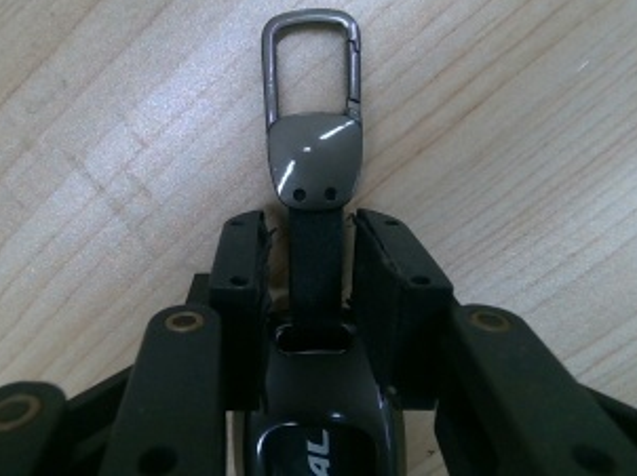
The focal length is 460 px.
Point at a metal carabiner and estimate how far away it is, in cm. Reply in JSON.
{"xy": [315, 140], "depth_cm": 8.5}
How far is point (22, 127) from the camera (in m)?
0.110
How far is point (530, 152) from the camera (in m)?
0.104
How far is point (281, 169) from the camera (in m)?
0.087
